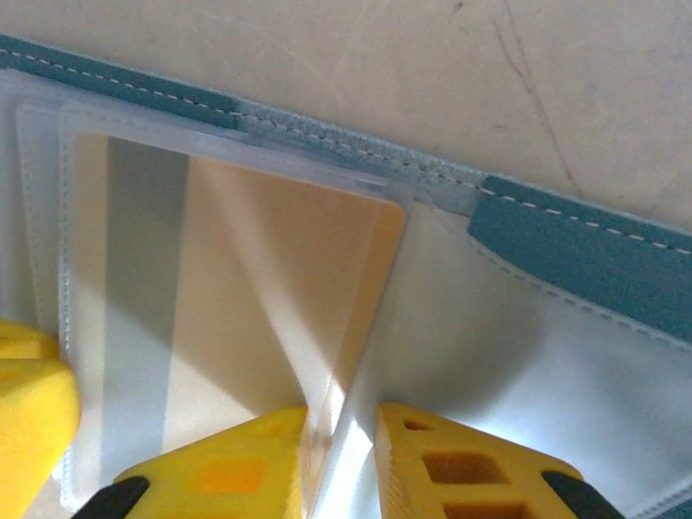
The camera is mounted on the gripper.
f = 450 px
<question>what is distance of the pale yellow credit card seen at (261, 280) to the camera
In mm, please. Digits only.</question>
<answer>83</answer>
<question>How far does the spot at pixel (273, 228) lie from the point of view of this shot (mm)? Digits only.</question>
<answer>79</answer>
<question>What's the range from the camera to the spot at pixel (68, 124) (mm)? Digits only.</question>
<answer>78</answer>
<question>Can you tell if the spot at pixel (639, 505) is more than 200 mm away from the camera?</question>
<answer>nope</answer>
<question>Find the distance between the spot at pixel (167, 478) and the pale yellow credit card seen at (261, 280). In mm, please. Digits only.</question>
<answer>35</answer>
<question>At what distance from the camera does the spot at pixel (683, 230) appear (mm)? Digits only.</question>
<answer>68</answer>
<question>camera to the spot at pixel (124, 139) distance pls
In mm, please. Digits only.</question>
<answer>77</answer>
